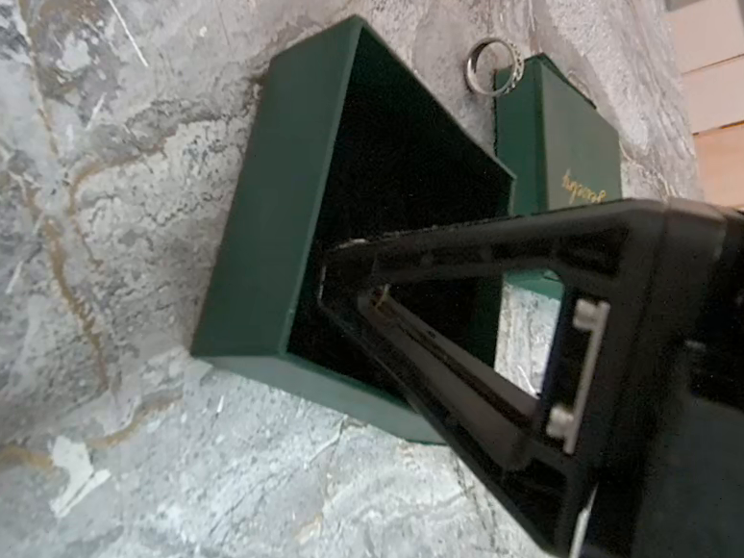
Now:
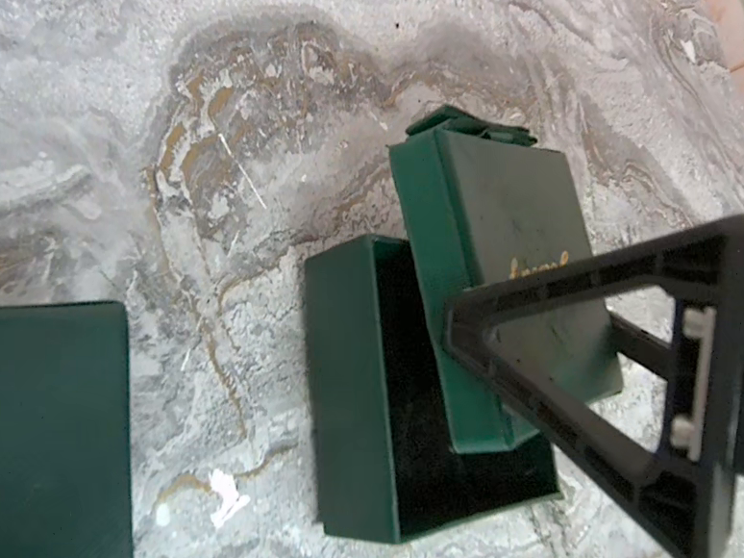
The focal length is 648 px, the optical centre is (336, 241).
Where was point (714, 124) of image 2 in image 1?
[647, 43]
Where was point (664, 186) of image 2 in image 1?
[601, 101]
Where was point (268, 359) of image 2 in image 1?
[144, 279]
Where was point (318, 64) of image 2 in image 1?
out of view
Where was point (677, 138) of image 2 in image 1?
[615, 51]
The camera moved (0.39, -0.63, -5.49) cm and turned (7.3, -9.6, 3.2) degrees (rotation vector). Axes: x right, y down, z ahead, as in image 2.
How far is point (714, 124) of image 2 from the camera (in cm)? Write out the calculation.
Same point in image 1: (647, 43)
Lens distortion: small, but non-square pixels can throw off triangulation
Depth by eye ≈ 46.7 cm
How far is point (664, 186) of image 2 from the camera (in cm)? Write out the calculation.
Same point in image 1: (601, 101)
Lens distortion: small, but non-square pixels can throw off triangulation
Depth by eye ≈ 39.5 cm
